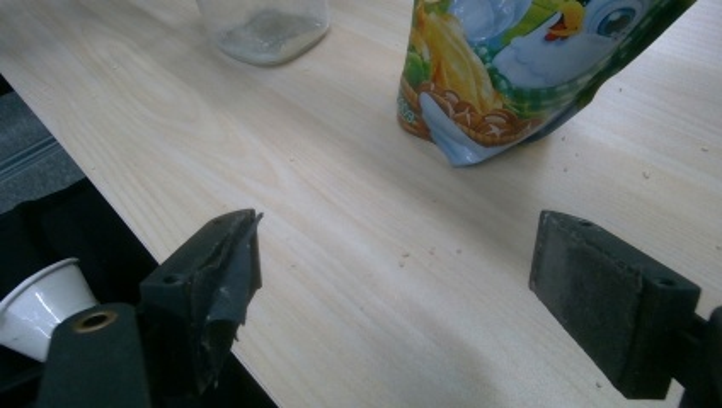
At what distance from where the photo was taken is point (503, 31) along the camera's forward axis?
13.4 centimetres

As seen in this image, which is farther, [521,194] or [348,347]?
[521,194]

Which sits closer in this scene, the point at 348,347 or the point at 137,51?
the point at 348,347

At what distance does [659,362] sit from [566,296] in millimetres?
21

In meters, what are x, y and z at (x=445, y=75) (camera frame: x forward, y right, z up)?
(0.158, 0.036, 0.055)

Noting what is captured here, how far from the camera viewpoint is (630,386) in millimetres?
67

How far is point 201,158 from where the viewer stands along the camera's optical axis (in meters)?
0.20

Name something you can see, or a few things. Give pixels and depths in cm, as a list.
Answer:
- pouch (518,58): 13.3 cm

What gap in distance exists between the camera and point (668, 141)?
183 mm

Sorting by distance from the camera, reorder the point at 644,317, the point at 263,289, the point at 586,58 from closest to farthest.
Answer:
1. the point at 644,317
2. the point at 586,58
3. the point at 263,289

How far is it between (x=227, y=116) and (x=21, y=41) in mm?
223

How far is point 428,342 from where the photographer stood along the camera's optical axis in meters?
0.14

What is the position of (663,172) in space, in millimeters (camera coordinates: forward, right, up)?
(172, 142, 15)

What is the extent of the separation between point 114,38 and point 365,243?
0.919ft

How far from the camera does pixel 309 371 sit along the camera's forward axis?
0.437 feet

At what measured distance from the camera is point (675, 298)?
61 mm

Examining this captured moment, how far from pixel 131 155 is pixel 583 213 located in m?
0.23

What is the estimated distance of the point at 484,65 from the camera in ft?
0.47
